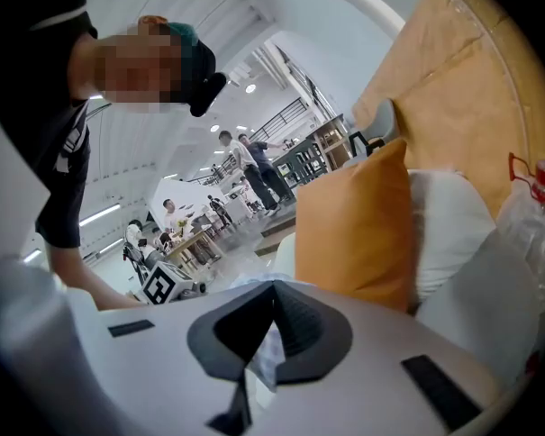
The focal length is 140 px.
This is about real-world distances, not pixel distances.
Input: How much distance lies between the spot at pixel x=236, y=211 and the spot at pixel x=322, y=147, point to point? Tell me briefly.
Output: ~2.55 metres
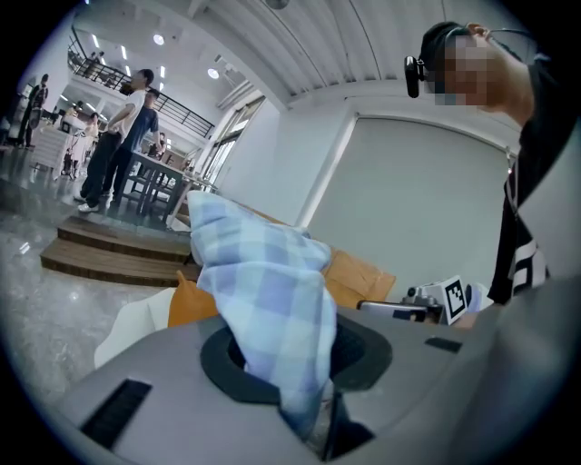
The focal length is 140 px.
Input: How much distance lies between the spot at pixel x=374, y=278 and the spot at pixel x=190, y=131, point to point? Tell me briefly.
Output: ~7.91 metres
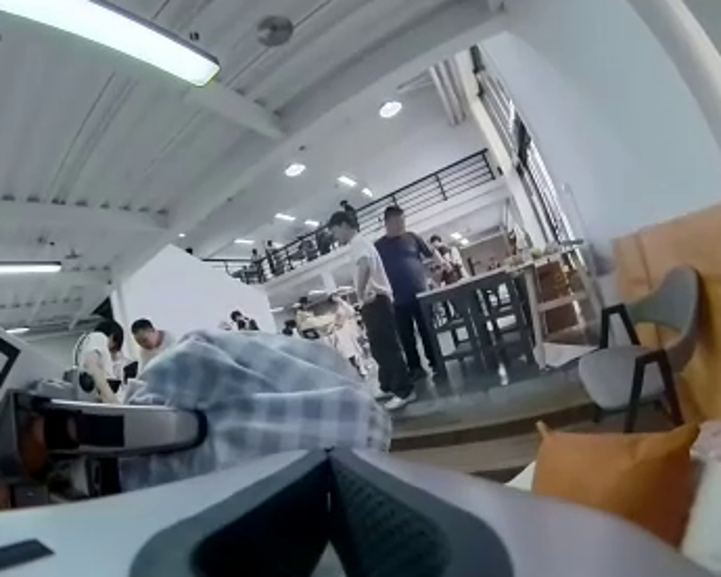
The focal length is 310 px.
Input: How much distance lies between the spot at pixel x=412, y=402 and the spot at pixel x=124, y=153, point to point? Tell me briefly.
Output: ~3.15 metres
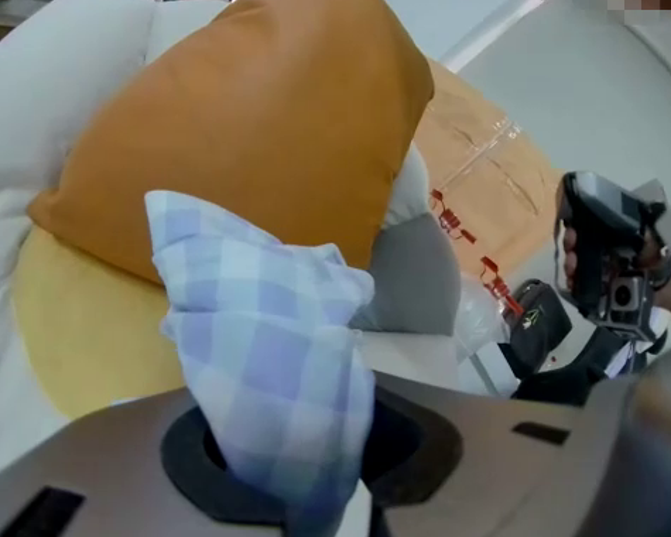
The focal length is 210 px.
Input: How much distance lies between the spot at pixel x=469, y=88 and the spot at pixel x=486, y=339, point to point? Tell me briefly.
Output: ~0.96 metres
